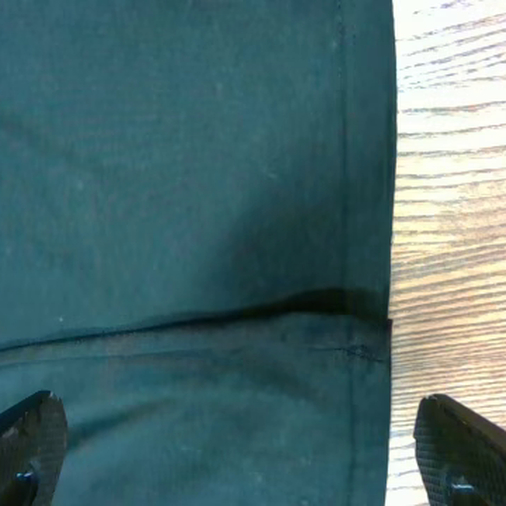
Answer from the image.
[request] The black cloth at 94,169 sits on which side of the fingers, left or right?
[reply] left
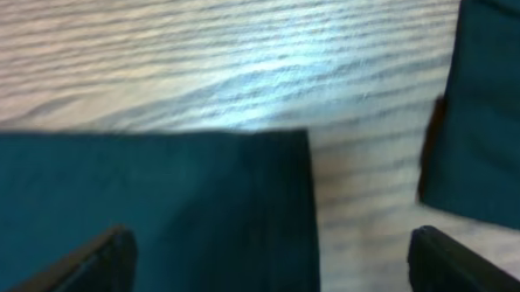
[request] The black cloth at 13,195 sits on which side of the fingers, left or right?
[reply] left
